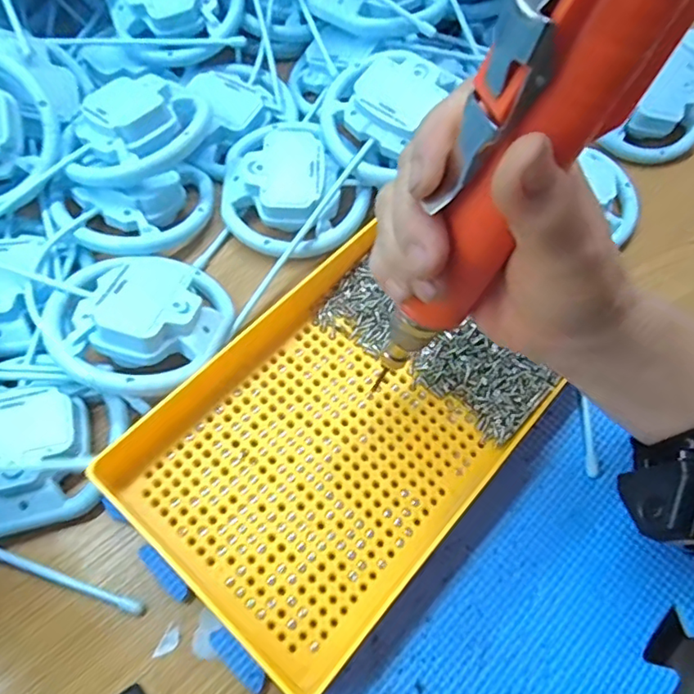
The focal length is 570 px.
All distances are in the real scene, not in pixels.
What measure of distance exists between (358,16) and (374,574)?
376 millimetres

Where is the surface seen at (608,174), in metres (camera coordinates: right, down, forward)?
(0.187, -0.123, 0.408)

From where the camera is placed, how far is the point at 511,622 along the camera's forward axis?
28.3 centimetres

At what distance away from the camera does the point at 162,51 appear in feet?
1.419

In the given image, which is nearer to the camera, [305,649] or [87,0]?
[305,649]

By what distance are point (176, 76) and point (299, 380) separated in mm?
296

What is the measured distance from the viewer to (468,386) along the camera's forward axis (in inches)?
12.63

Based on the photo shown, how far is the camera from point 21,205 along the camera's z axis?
381 mm

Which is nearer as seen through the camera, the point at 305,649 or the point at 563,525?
the point at 305,649

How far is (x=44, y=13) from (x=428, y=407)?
1.513 feet

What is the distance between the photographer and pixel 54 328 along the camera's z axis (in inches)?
12.59

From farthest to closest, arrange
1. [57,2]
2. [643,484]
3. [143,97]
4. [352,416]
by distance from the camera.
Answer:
[57,2] → [143,97] → [352,416] → [643,484]

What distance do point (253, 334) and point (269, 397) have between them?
0.048 m

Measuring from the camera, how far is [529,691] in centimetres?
27.0

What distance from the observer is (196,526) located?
288mm

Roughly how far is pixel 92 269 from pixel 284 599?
222 mm

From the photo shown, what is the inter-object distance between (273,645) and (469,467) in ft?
0.430

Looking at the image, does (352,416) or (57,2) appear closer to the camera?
(352,416)

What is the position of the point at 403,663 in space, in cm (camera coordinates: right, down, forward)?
(2.7, 15.1, 27.2)

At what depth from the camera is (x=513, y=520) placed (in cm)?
30.4

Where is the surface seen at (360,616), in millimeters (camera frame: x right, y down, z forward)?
(6, 129, 272)

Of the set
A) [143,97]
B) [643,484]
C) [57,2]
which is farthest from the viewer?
[57,2]

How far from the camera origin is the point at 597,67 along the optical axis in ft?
0.490
